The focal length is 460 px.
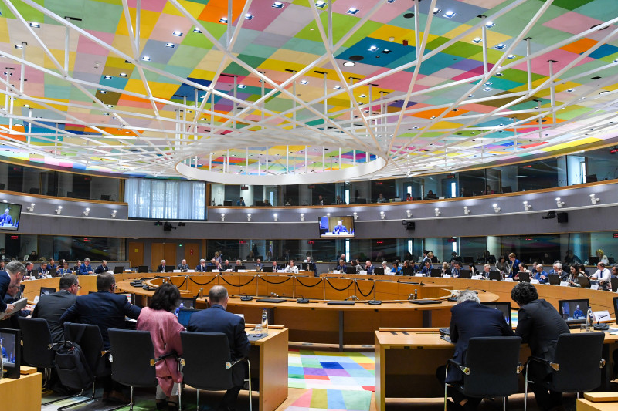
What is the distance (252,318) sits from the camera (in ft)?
29.3

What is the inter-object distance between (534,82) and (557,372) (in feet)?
29.6

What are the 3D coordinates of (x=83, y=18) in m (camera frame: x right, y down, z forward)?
(-3.87, -3.21, 7.84)

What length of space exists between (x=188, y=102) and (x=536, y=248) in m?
14.1

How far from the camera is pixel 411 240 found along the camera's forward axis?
21958 mm

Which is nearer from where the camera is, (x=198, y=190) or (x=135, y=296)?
(x=135, y=296)

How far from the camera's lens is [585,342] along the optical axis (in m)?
4.39

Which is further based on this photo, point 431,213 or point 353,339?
point 431,213

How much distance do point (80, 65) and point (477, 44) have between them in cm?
814

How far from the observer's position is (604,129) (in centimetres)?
1527

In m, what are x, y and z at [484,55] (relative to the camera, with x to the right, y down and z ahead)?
(3.02, -2.58, 8.15)

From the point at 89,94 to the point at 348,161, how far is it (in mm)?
13978

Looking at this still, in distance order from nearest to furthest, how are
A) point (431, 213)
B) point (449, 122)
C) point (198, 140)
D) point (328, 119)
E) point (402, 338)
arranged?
point (402, 338)
point (328, 119)
point (198, 140)
point (449, 122)
point (431, 213)

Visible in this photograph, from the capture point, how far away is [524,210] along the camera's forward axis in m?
18.3

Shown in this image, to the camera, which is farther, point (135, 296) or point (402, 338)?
point (135, 296)

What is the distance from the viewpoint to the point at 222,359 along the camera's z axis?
4.30m

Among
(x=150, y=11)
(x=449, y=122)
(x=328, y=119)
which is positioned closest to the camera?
(x=150, y=11)

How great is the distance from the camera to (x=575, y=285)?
12210 millimetres

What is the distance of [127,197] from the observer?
22123 millimetres

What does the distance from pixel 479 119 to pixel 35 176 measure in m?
18.3

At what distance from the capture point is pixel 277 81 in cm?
1111

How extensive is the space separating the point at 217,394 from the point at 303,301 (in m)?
3.45

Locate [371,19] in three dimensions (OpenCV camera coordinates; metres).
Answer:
(1.06, -3.14, 7.92)
